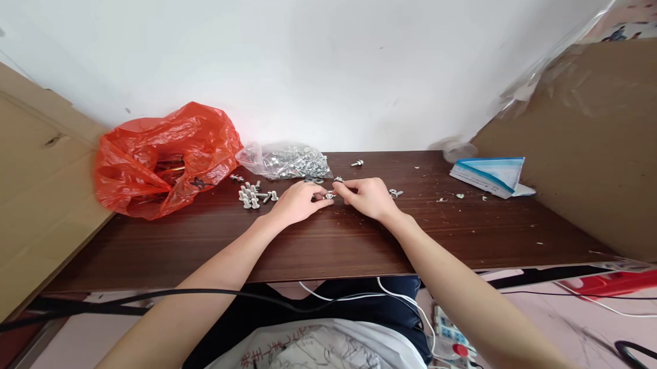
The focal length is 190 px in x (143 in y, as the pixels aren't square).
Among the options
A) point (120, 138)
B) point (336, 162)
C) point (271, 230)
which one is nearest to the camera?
point (271, 230)

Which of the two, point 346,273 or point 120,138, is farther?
point 120,138

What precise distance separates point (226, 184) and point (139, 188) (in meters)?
0.139

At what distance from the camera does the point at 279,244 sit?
270 millimetres

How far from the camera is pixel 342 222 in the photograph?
1.046 ft

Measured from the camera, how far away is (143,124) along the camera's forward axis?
11.70 inches

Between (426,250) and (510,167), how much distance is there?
0.312 meters

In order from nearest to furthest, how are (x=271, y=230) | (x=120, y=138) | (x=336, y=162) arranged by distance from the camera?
(x=271, y=230) < (x=120, y=138) < (x=336, y=162)

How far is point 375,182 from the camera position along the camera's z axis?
11.77 inches

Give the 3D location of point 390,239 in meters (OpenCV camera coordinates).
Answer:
(0.094, 0.114, 0.303)

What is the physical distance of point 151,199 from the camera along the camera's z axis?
304mm

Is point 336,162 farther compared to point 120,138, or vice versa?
point 336,162

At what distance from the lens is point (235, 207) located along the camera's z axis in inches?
12.76

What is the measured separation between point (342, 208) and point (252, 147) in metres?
0.233

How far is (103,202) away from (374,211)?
1.371ft

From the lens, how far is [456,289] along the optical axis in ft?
0.709

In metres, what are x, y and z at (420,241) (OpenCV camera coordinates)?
(0.118, 0.098, 0.260)

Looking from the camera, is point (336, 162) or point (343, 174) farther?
point (336, 162)

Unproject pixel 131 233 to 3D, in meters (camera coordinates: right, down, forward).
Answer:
(-0.318, 0.105, 0.263)

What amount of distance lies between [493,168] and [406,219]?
0.930 feet

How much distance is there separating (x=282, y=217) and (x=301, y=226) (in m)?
0.063

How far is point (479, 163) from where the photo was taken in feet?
1.432

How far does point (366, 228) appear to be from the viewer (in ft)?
1.029
